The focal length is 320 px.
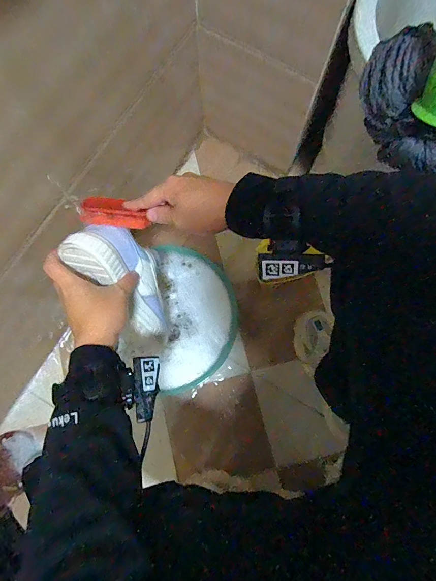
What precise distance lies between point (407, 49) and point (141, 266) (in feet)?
1.35

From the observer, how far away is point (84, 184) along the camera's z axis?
62.2 centimetres

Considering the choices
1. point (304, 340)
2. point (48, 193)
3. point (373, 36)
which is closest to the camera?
point (373, 36)

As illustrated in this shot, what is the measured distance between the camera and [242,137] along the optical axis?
2.674 feet

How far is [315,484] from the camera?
26.58 inches

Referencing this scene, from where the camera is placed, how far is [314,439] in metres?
0.70

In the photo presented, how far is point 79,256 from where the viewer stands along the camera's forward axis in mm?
394

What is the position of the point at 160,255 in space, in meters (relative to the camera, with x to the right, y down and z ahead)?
(-0.127, -0.078, 0.710)

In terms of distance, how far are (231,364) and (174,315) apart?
200 mm

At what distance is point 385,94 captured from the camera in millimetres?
383

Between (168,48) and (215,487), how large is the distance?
2.865ft

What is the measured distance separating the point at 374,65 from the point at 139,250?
37.7cm

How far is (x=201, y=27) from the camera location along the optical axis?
58.6 cm

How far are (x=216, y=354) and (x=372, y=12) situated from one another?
592 mm

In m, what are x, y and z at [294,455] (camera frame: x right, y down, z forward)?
(0.169, 0.361, 0.703)

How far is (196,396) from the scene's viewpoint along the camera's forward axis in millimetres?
764

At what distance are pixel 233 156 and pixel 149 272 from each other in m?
0.54

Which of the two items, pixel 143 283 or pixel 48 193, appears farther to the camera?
pixel 48 193

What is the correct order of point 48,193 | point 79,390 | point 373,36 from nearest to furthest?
point 79,390 < point 373,36 < point 48,193

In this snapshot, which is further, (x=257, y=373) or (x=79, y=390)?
(x=257, y=373)

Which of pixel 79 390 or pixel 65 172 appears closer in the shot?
pixel 79 390

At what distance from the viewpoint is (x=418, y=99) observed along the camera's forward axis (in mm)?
345

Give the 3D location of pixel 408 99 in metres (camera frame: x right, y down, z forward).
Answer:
(0.214, -0.215, 0.360)
